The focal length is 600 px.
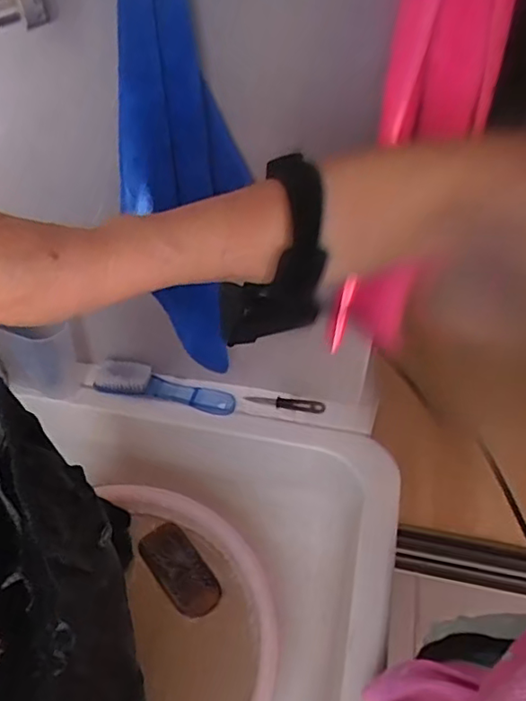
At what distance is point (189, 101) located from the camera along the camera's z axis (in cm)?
50.1

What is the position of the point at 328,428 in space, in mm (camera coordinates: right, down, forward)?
(78, 99, 745)

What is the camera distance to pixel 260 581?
2.197 feet

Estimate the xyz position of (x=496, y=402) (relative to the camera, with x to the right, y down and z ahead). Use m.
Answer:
(0.575, 0.137, 1.547)

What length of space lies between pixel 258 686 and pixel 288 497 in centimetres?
24.9

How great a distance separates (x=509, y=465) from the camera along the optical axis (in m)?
1.640

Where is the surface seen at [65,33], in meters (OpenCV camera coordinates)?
(-0.168, -0.266, 0.508)

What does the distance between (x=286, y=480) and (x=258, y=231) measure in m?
0.518

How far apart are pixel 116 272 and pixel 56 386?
503mm

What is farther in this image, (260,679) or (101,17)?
(260,679)

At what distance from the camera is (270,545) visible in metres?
0.810

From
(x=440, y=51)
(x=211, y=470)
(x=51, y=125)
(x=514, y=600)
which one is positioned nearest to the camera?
(x=440, y=51)

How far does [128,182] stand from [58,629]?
37.8cm

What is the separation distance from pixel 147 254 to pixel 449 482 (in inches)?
57.37

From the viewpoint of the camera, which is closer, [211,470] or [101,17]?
[101,17]

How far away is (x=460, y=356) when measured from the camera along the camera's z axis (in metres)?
1.394

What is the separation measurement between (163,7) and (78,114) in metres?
0.158

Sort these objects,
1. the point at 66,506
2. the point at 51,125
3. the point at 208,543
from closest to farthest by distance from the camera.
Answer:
the point at 66,506 < the point at 51,125 < the point at 208,543

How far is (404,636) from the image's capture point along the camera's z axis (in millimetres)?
1334

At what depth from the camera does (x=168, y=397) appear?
76.5cm

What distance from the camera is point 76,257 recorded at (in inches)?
11.95

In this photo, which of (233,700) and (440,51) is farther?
(233,700)

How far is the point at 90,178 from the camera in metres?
0.619
